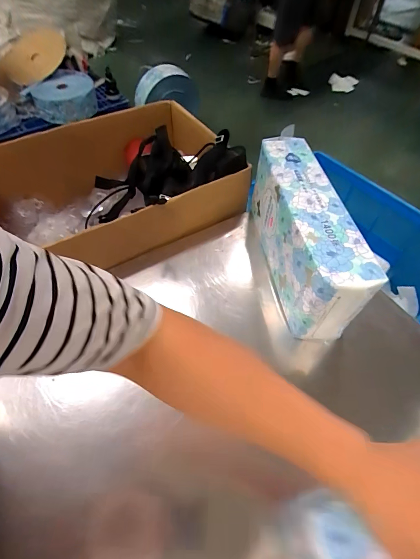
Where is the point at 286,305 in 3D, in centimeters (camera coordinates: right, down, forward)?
(13.3, 4.6, 54.9)

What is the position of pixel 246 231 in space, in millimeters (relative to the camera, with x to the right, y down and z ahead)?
(79, -103, 682)

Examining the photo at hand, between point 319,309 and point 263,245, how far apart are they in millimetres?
240

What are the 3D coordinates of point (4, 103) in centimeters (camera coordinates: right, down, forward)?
(-121.0, -103.7, 184.9)

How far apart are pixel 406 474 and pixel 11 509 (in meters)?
0.52

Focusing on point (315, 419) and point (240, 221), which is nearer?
point (315, 419)

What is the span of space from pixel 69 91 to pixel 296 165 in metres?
2.08

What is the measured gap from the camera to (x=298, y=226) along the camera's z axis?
47.2cm

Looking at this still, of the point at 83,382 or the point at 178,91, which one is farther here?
the point at 178,91

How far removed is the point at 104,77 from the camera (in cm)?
201.7

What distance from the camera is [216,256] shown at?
25.22 inches

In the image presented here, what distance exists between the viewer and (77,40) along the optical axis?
2212 millimetres

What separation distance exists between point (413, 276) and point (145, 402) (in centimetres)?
145.4

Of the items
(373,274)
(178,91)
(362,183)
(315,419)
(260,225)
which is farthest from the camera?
(178,91)

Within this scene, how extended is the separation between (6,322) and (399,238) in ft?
5.21

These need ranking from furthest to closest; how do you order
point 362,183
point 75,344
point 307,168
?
point 362,183
point 307,168
point 75,344

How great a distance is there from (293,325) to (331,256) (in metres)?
0.14

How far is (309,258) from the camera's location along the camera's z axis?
0.44m

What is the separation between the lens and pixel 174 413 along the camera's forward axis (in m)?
0.46

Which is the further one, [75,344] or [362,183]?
[362,183]

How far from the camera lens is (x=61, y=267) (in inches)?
9.05

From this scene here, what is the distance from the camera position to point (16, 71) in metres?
2.22

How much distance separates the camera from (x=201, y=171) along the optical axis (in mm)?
704
